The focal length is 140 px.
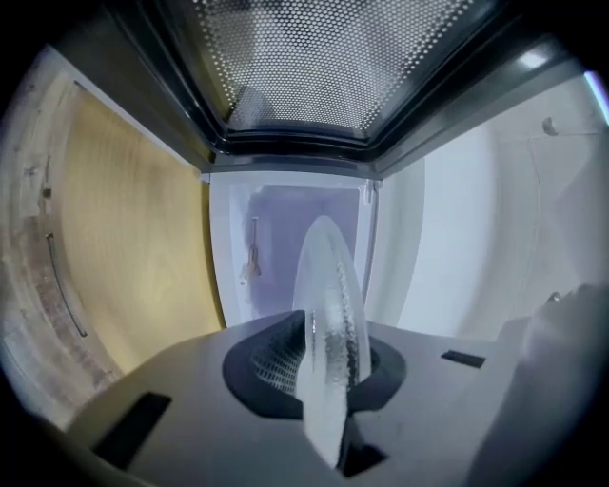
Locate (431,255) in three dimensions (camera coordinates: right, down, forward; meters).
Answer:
(0.677, 0.075, 0.641)

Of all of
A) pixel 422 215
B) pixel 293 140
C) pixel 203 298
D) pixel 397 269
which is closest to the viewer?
pixel 293 140

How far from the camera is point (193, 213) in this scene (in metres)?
0.156

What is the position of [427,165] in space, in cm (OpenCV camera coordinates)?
(59.2, -38.0, 53.5)

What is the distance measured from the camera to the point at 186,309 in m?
0.135

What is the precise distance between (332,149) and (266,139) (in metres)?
0.068

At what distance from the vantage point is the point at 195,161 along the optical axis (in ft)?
0.387

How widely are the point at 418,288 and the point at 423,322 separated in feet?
1.253

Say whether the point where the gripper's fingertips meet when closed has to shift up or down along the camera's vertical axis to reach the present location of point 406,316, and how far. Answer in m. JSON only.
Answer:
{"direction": "down", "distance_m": 0.393}

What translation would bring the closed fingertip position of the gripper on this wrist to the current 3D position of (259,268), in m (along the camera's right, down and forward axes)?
(-0.140, 0.021, 0.268)

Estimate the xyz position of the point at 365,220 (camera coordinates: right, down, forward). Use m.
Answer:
(0.085, -0.031, 0.199)

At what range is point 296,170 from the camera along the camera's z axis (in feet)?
0.522

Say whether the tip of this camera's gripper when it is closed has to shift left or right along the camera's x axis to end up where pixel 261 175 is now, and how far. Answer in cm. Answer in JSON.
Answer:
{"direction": "left", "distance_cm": 6.7}

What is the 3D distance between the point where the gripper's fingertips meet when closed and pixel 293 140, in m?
0.158

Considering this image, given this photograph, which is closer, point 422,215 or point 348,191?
point 348,191

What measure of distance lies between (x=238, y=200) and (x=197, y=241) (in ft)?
0.273

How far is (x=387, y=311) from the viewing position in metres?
0.783

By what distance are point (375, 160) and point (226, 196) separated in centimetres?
18.5

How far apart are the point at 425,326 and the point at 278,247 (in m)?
1.192

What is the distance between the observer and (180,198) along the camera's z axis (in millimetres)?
127

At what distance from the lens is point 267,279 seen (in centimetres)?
42.6

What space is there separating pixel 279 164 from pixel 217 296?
0.734 feet

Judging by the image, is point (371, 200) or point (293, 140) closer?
point (293, 140)

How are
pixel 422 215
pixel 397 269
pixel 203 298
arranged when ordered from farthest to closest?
pixel 397 269, pixel 422 215, pixel 203 298

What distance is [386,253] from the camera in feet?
2.524

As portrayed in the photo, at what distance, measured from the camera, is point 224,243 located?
18.3 centimetres

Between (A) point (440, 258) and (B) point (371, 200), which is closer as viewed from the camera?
(B) point (371, 200)
